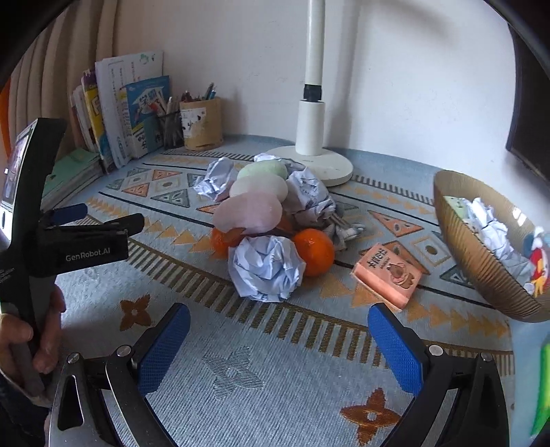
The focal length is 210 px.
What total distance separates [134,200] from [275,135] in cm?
32.3

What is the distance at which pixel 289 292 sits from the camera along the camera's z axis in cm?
15.4

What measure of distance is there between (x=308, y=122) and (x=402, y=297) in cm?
30.1

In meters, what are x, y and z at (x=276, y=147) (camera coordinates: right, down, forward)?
(0.002, -0.174, 0.393)

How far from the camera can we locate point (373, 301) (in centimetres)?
16.5

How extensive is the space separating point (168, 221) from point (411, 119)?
44.0 centimetres

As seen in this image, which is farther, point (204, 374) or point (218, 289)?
point (218, 289)

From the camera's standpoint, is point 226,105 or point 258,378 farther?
point 226,105

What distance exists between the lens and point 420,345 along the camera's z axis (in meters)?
0.06

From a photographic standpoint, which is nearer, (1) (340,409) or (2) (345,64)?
(1) (340,409)

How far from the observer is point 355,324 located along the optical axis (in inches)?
5.92

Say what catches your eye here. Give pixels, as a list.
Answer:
- bowl (481, 261)

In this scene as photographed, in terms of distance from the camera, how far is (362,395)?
0.11 meters

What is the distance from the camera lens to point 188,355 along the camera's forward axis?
0.13 m

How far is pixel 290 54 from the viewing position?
1.037 feet

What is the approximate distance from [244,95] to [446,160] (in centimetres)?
45.2

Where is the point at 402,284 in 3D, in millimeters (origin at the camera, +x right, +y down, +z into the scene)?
(108, 41, 154)

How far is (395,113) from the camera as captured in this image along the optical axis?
0.30 metres
